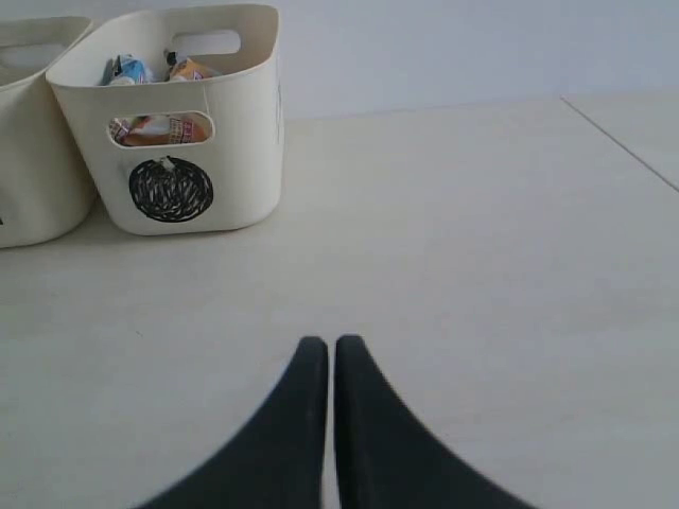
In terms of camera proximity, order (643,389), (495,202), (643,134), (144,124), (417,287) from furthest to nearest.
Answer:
(643,134)
(495,202)
(144,124)
(417,287)
(643,389)

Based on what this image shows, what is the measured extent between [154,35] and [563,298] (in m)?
0.495

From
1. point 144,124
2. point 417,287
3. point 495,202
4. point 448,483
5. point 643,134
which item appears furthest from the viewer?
point 643,134

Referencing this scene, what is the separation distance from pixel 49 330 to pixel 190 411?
14.1 cm

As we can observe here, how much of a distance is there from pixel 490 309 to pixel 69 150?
1.224 ft

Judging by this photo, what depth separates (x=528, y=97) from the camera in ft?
2.242

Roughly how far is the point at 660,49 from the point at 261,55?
49.6 cm

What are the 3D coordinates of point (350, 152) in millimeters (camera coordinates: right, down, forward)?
(14, -90, 590)

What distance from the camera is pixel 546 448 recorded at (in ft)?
0.939

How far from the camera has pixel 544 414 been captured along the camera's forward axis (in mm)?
303

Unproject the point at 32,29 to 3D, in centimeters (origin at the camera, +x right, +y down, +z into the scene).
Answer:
(-33.7, -22.4, 58.2)

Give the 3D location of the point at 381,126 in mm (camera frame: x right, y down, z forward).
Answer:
(53, -130, 642)

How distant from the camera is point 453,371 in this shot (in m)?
0.331

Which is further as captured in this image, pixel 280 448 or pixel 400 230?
pixel 400 230

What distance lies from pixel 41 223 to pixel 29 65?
254 millimetres

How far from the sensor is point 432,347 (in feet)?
1.142

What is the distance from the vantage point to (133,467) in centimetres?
29.0

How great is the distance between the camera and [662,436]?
0.288m

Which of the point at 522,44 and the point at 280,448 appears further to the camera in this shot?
the point at 522,44

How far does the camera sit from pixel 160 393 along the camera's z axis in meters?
0.330

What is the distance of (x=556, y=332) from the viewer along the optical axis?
13.93 inches

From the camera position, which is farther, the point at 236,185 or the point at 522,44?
the point at 522,44

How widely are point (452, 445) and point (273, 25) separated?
0.443 m
